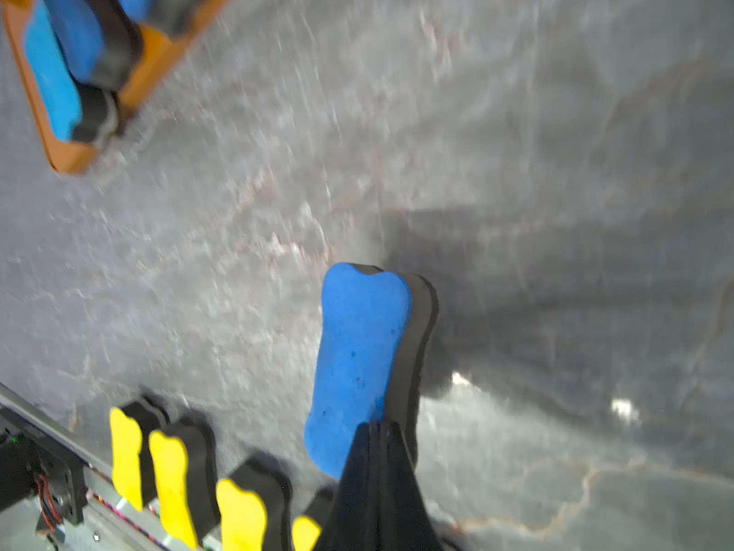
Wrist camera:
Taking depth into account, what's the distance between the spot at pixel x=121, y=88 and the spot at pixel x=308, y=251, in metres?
0.148 metres
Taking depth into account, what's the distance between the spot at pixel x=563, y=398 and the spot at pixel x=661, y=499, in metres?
0.041 metres
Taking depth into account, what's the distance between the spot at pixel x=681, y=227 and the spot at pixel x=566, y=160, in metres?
0.038 metres
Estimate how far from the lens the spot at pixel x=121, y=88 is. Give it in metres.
0.180 metres, roughly.
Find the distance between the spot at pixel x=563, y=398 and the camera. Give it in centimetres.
I'd say 11.3 centimetres.
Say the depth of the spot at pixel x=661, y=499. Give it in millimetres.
Depth: 104 millimetres.
